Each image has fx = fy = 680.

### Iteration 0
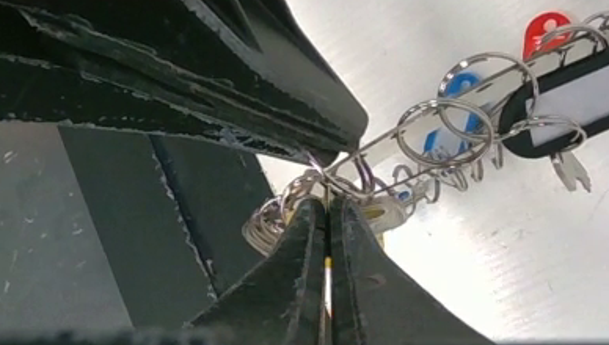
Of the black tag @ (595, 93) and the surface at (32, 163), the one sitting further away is the surface at (32, 163).
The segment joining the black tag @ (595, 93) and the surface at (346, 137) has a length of 6.1 cm.

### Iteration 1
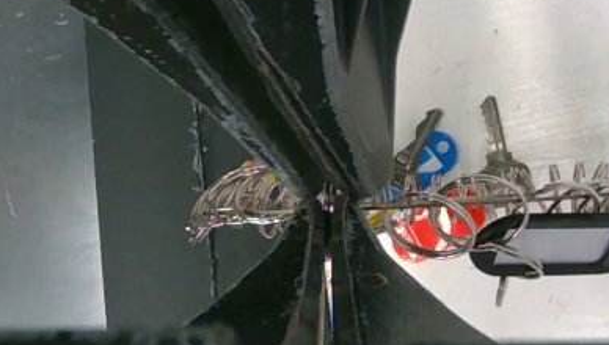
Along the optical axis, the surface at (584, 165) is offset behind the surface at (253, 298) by 20.8 cm.
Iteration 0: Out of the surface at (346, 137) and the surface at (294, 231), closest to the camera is the surface at (294, 231).
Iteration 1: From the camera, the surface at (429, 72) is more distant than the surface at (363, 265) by 22.1 cm.
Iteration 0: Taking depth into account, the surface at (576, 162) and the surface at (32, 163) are 35.0 cm apart.
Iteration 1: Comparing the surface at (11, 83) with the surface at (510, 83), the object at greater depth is the surface at (11, 83).
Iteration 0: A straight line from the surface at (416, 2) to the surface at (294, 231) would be 24.1 cm long.
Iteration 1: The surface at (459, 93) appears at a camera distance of 31.8 cm.
